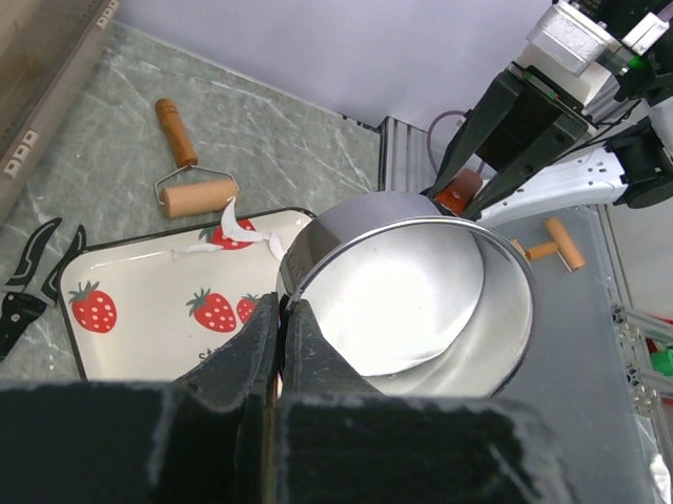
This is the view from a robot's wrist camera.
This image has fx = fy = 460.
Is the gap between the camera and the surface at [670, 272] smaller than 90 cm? nope
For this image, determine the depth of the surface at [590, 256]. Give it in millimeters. 950 mm
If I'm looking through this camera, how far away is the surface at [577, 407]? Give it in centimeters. 74.3 cm
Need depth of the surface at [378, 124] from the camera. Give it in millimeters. 881 mm
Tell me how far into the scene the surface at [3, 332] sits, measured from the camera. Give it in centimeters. 43.6 cm
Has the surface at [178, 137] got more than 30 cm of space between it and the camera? yep
